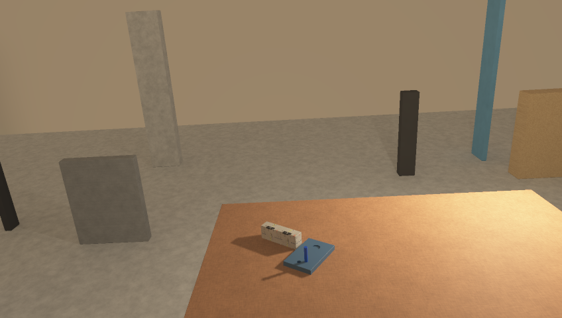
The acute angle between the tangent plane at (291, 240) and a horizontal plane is 90 deg.
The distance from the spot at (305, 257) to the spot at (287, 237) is 4.6 inches.
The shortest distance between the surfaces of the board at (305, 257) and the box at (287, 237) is 0.4 inches.
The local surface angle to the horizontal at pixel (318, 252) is 2 deg.
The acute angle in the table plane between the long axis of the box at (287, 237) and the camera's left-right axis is 36 deg.
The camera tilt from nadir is 70 deg.
